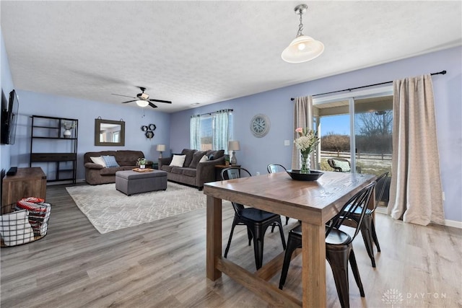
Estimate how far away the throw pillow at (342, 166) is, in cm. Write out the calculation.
Edges: (333, 159), (350, 171)
True size: about 39.1 cm
Size in the image = sqrt((350 - 333)^2 + (171 - 159)^2) = 21 px
Focal length: about 200 px
Depth = focal length * true size / size in the image = 200 * 39.1 / 21 = 372.4 cm
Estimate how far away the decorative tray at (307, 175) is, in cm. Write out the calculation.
Edges: (287, 172), (323, 173)
True size: about 35.0 cm
Size in the image = sqrt((323 - 287)^2 + (173 - 172)^2) = 36 px
Depth = focal length * true size / size in the image = 200 * 35.0 / 36 = 194.4 cm
